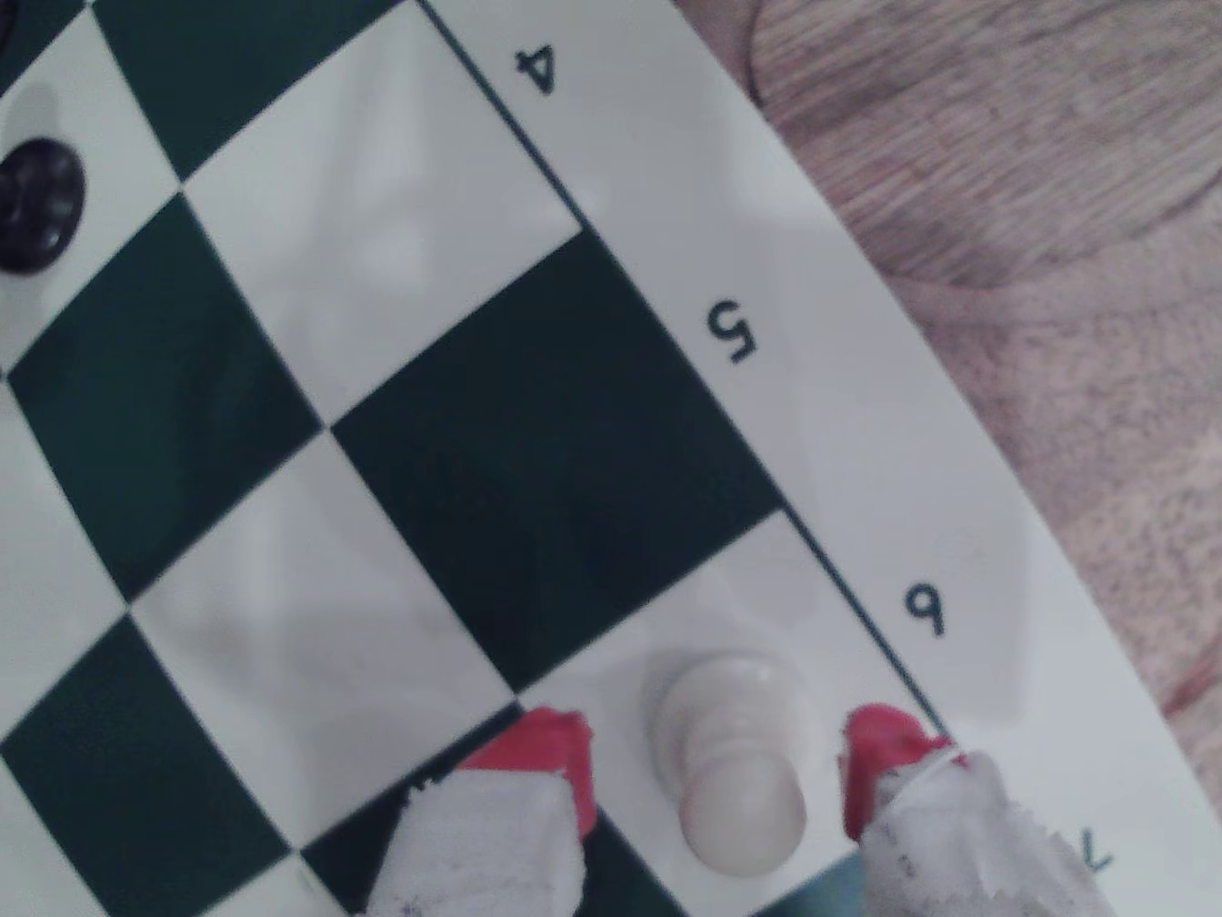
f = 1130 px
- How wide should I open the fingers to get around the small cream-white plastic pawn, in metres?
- 0.018 m.
